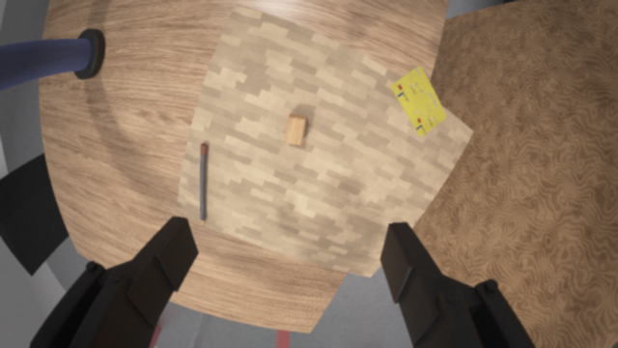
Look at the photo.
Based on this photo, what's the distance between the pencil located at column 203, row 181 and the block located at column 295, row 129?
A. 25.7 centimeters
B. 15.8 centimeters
B
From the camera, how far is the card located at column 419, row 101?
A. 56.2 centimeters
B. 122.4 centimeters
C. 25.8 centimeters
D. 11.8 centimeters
C
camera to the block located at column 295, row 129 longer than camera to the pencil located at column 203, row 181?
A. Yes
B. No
B
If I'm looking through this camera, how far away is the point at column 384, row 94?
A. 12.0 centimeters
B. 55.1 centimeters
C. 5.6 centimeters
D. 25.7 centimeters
D
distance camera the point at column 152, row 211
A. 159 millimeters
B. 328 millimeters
B
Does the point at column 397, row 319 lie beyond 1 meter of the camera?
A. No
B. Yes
B
